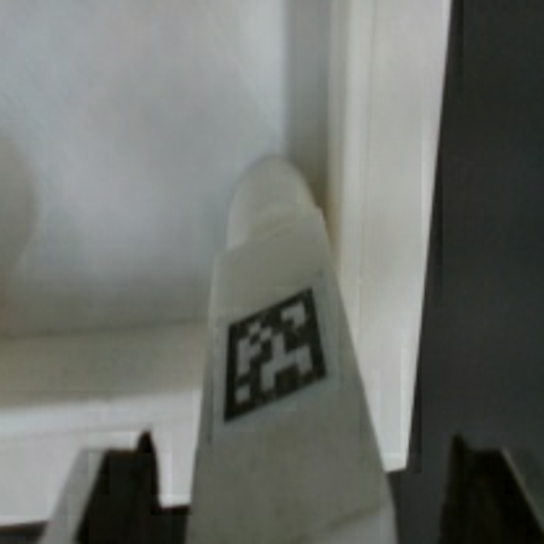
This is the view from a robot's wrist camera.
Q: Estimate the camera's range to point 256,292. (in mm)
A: 102 millimetres
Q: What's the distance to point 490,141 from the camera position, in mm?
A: 151 millimetres
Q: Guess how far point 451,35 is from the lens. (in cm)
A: 14.0 centimetres
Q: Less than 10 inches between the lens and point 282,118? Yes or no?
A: Yes
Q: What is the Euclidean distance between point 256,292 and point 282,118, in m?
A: 0.053 metres
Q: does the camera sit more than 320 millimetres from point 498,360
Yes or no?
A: No
